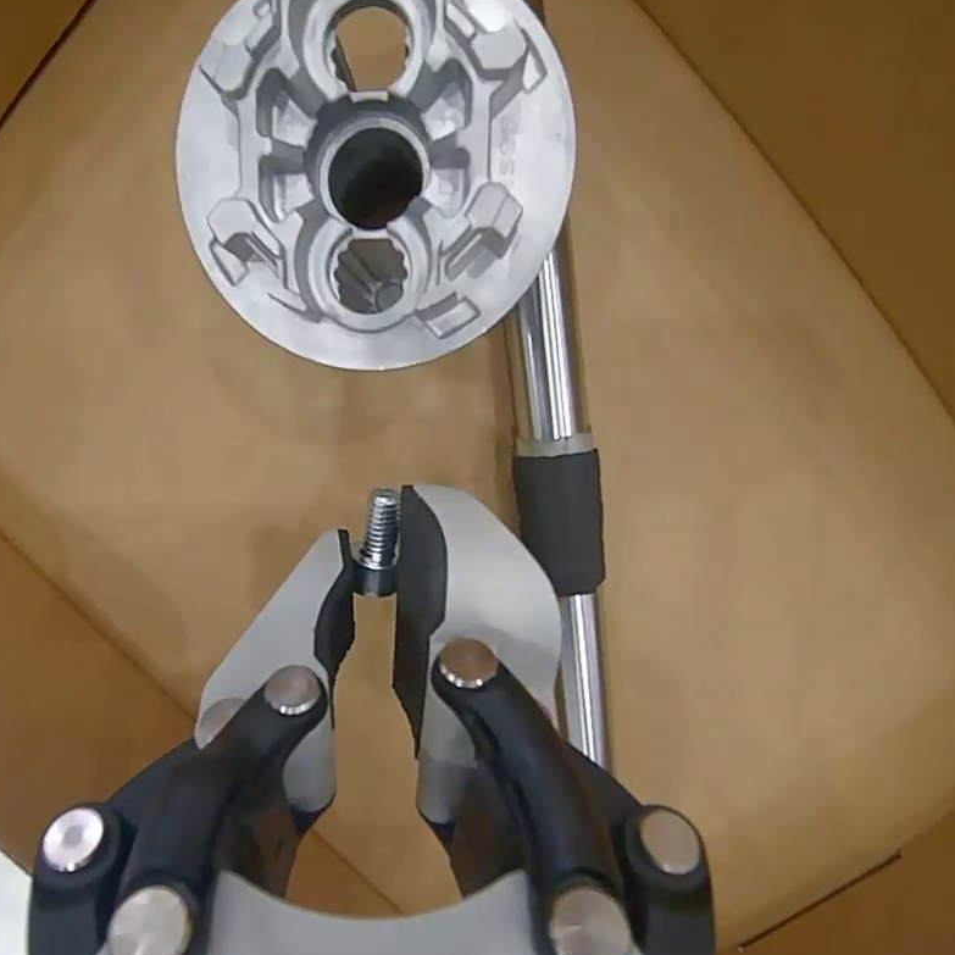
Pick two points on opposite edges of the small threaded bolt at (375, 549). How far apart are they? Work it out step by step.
Physical span: about 2.2 cm
Edge pixels: (372, 596), (381, 488)
Span in pixels = sqrt((381 - 372)^2 + (596 - 488)^2) = 108 px
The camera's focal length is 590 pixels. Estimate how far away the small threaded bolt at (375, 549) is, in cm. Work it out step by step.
Distance from the camera = focal length * physical span / span in pixels = 590 * 2.2 / 108 = 12.0 cm
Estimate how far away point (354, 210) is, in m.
0.091
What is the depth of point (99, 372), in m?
0.154
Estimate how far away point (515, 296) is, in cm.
8.6
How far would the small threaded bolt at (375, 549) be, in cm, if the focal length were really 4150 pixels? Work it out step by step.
Distance from the camera = focal length * physical span / span in pixels = 4150 * 2.2 / 108 = 84.5 cm
